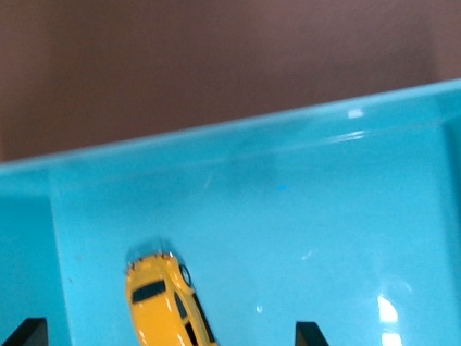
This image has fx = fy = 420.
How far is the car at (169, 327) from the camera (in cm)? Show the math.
Actual size ≈ 4.8 cm
Endpoints: (139, 341), (203, 313)
Size in the image = √((203 − 139)² + (341 − 313)²) = 70 px
Depth = focal length × actual size / size in the image = 420 × 4.8 / 70 = 28.8 cm
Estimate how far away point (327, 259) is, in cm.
29.2
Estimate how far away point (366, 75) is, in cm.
28.6
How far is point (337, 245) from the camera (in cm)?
29.1
